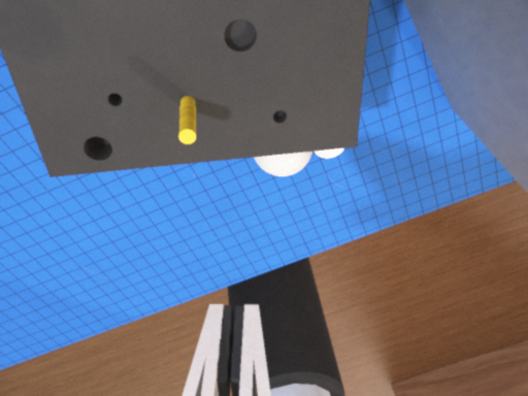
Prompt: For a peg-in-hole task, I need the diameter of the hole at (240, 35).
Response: 1 cm.

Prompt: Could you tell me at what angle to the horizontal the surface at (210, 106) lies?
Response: 0°.

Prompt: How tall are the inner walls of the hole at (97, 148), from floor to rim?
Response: 1 cm.

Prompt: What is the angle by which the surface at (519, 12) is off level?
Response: 90°.

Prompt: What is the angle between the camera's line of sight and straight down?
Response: 38°.

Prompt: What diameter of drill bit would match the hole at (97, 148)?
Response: 1 cm.

